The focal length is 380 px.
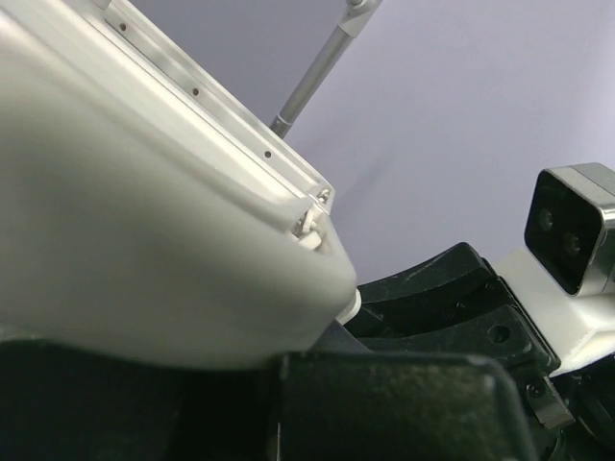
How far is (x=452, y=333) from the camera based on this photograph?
144 millimetres

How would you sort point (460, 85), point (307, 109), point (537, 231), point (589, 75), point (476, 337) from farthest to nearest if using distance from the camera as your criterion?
point (307, 109)
point (460, 85)
point (589, 75)
point (537, 231)
point (476, 337)

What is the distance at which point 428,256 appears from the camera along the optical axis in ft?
2.302

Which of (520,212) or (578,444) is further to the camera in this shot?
(520,212)

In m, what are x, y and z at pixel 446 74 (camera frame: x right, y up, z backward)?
(0.248, 0.280, -0.659)

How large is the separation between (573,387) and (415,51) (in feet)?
2.140

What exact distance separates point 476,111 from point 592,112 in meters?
0.162

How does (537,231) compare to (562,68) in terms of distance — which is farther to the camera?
(562,68)

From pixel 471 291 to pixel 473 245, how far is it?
538 millimetres

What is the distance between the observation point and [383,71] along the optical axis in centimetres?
72.0

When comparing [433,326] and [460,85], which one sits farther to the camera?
[460,85]

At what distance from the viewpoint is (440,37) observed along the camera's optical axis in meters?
0.659

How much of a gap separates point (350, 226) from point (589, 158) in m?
0.416

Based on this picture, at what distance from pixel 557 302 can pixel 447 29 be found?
64.9 centimetres

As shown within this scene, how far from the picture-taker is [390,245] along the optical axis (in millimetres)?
741

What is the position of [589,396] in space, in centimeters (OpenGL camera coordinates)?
(13.3, -7.7, -17.5)

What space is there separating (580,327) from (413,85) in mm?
638

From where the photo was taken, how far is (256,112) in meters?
0.739

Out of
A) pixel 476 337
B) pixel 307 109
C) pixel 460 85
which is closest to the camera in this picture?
pixel 476 337

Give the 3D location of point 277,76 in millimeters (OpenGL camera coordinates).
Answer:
(-53, 291, -695)

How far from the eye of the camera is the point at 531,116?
0.594 metres

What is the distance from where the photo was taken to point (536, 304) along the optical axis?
0.504 feet

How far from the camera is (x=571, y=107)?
566 millimetres
